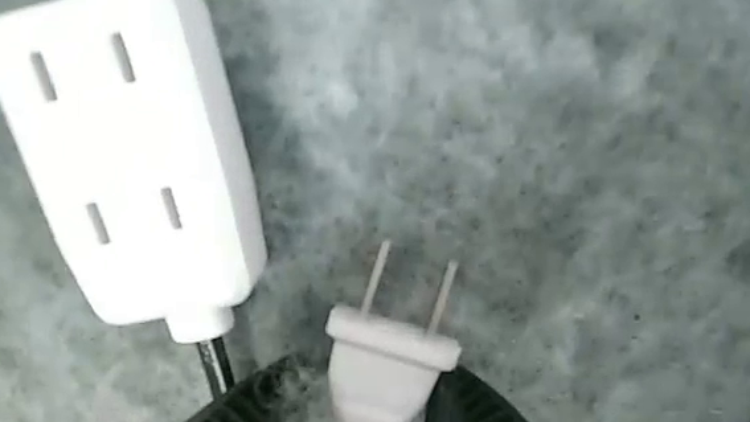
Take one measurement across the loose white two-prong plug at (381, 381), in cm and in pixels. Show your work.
Physical size: about 2.1 cm
Edges: (331, 350), (424, 408)
Size in pixels = sqrt((424 - 331)^2 + (408 - 350)^2) = 110 px
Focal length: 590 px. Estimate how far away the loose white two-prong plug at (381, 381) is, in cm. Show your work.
Distance from the camera = focal length * physical size / size in pixels = 590 * 2.1 / 110 = 11.3 cm
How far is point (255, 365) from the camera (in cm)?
11.9
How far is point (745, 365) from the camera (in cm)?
11.9
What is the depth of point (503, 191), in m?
0.108
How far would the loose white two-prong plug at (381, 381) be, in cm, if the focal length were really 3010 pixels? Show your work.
Distance from the camera = focal length * physical size / size in pixels = 3010 * 2.1 / 110 = 57.5 cm
